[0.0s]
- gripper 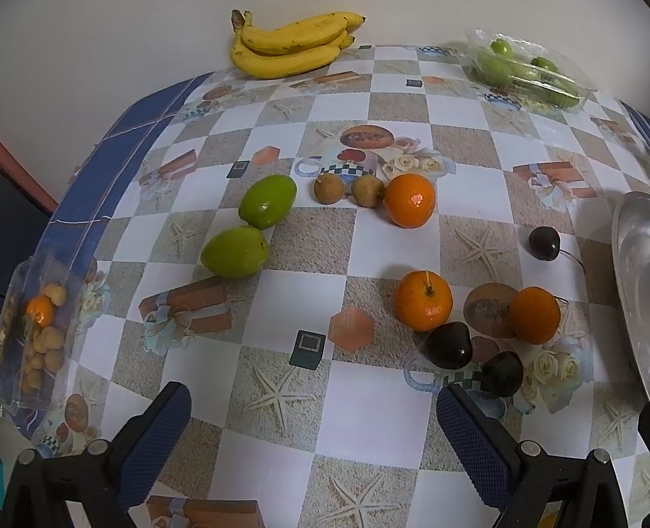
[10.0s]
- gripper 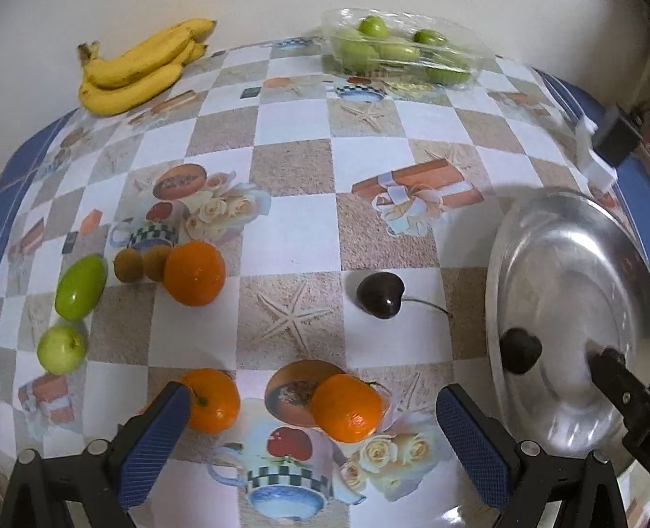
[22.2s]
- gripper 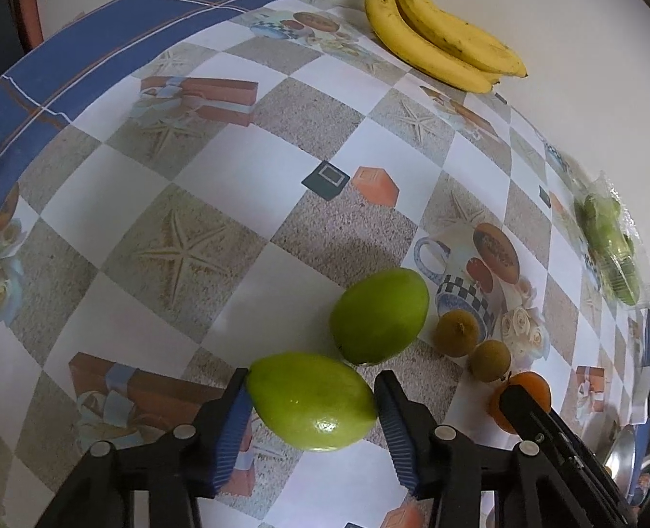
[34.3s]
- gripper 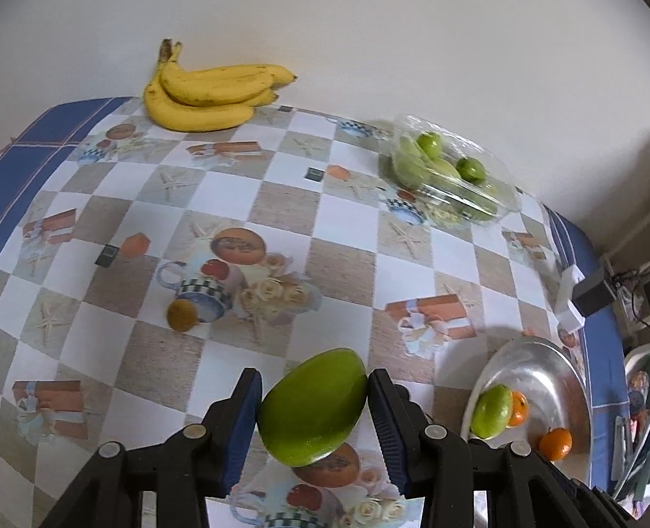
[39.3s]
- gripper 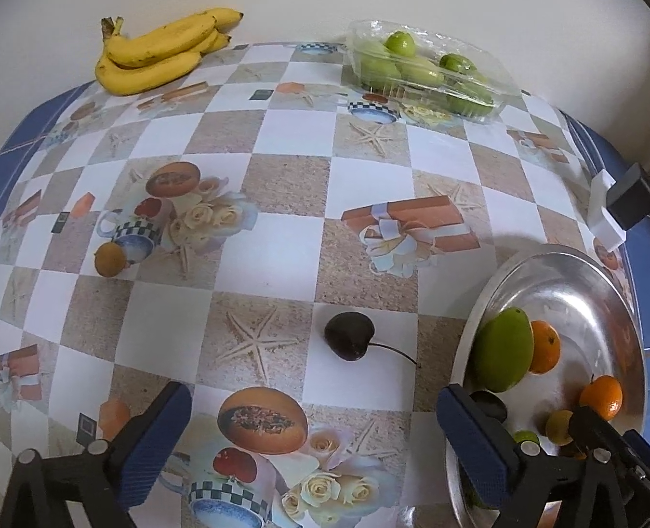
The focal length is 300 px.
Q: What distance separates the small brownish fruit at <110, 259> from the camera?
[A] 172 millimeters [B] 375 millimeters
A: A
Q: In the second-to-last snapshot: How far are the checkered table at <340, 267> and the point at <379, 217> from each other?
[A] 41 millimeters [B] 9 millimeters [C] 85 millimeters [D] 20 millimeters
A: C
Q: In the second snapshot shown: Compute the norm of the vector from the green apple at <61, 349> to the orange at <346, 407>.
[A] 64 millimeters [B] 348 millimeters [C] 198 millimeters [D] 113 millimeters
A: C
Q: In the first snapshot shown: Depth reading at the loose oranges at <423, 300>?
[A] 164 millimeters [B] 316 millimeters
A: A
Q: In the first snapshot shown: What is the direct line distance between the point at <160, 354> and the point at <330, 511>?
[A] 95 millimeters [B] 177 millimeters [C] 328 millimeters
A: B
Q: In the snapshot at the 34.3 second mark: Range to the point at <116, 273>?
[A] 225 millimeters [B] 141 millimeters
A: A
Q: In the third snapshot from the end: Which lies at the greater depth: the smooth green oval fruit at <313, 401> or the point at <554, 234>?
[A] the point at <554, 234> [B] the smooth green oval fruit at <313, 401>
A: A
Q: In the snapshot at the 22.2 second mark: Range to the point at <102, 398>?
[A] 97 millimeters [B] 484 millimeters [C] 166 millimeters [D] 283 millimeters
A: A
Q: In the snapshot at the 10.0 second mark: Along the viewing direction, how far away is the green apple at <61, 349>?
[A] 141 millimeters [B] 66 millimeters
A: A
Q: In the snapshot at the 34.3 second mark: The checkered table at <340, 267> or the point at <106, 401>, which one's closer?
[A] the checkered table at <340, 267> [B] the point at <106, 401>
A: B
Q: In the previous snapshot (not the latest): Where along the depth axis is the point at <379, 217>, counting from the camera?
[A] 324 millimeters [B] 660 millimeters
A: A
